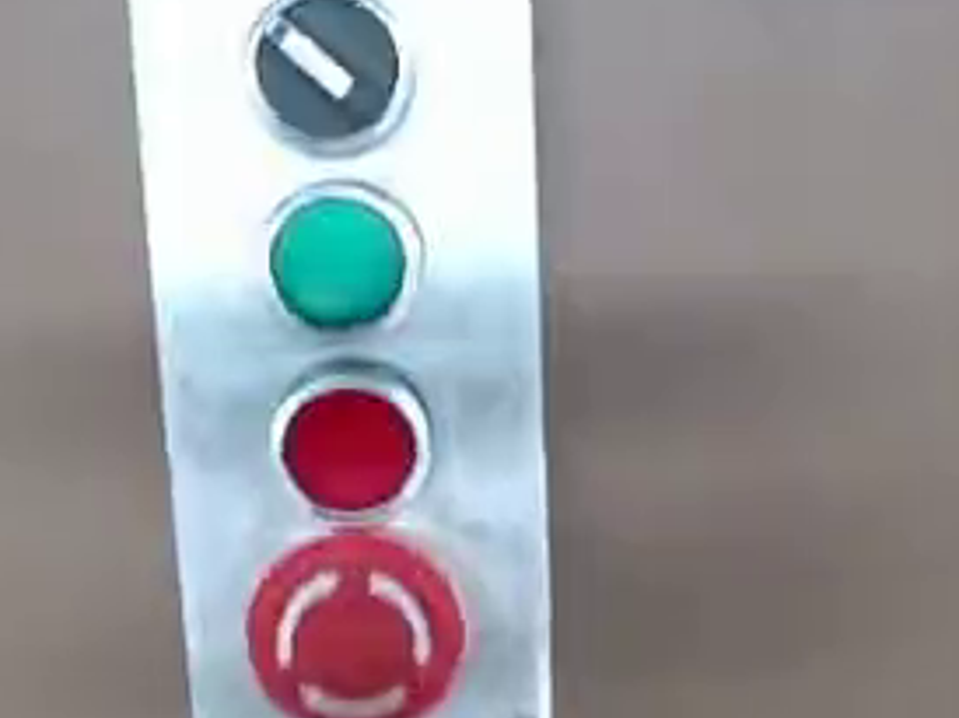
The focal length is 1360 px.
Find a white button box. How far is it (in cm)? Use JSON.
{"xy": [334, 309], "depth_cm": 23.6}
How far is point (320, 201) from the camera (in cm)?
23.3
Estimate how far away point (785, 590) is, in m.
0.33
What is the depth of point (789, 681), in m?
0.33
